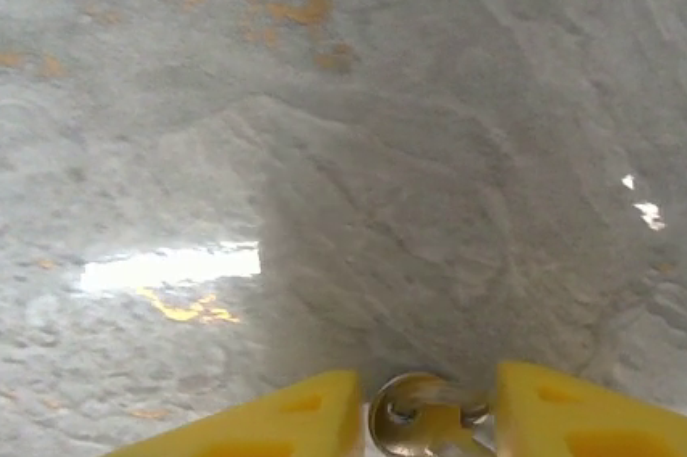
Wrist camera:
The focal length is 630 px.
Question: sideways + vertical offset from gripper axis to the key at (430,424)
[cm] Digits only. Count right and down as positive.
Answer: (0.0, 0.7)

